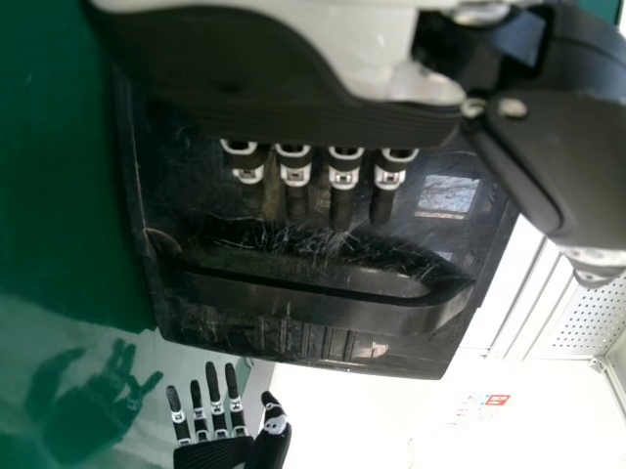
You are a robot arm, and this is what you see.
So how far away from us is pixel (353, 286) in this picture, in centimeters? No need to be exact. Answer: I'd say 22 centimeters.
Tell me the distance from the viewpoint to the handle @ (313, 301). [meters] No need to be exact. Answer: It's 0.21 meters away.
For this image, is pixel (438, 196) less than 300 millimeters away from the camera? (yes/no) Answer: Yes
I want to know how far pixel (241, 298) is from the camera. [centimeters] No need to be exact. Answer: 22 centimeters or so.
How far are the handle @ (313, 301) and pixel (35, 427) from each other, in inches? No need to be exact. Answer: Approximately 7 inches.
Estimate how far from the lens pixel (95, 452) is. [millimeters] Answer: 203 millimeters or so.
